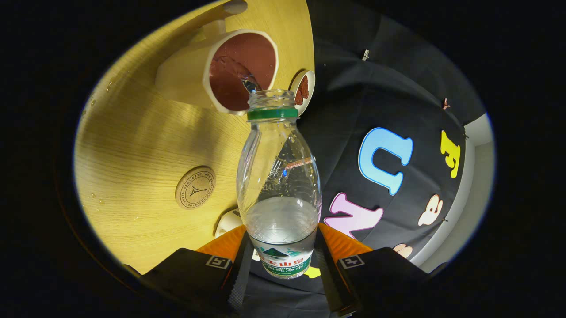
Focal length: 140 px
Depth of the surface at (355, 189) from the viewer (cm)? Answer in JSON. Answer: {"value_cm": 58.9}
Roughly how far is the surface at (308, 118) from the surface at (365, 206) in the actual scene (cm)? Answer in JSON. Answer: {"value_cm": 55.2}
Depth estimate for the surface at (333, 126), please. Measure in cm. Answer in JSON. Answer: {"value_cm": 64.3}
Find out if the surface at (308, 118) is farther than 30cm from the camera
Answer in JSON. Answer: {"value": true}
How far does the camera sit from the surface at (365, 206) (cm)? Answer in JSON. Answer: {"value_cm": 57.2}
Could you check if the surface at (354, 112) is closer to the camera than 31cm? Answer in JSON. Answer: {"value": false}
